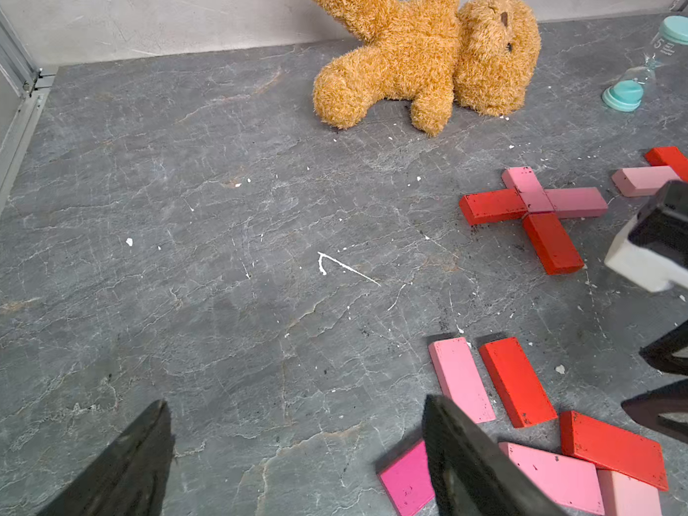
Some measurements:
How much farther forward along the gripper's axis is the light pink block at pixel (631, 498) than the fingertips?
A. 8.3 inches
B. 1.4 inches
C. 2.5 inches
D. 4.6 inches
C
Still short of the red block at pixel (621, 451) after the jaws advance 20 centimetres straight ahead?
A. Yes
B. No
B
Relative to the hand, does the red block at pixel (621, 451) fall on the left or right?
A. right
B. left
A
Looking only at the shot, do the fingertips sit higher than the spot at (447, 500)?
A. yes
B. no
A
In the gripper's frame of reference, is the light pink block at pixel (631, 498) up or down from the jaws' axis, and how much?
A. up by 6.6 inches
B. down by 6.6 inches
B
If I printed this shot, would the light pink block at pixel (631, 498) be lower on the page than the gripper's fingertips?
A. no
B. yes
B
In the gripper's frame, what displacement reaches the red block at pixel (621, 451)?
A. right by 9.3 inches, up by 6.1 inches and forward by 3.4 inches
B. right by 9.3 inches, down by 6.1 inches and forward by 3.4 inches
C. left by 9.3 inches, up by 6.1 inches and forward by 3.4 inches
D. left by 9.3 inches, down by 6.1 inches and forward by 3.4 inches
B
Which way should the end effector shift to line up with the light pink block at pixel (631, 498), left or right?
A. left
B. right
B
